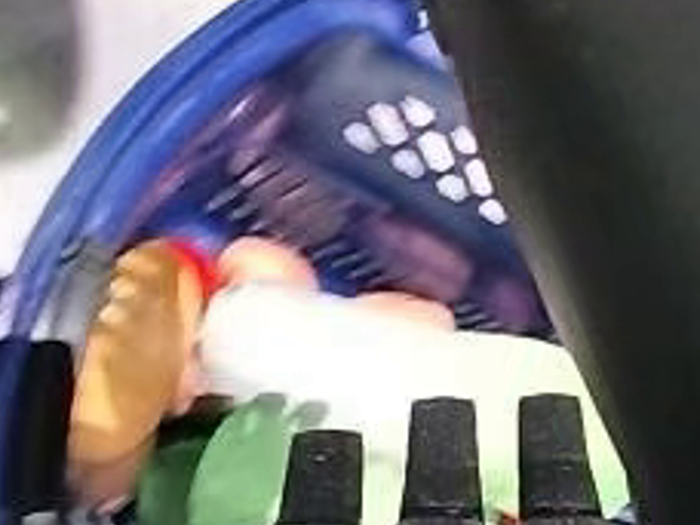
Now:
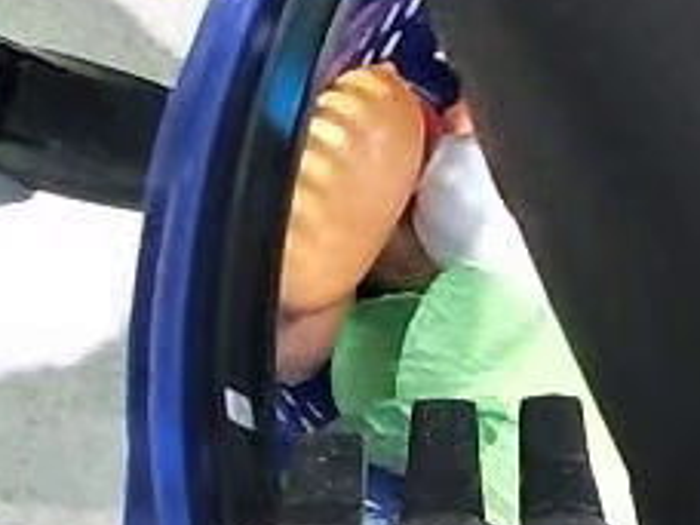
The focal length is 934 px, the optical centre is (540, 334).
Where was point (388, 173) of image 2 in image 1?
[172, 330]
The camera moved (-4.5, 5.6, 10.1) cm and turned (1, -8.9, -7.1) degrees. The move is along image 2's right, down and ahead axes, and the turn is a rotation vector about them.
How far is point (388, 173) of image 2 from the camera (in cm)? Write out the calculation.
Same point in image 1: (172, 330)
Lens distortion: small
Corrected for the turn = (172, 330) rotated by (-1, 8.9, 7.1) degrees = (333, 311)
Shift in y = 311 - 173 = 138 px
Pixels from centre = 311 - 334 = -23 px
Depth = (focal length · move down - pixels from centre · move ahead) / shift = (934 · 5.6 - (-23) · 10.1) / 138 = (5230.4 - (-232.3)) / 138 = 5462.7 / 138 = 39.6 cm
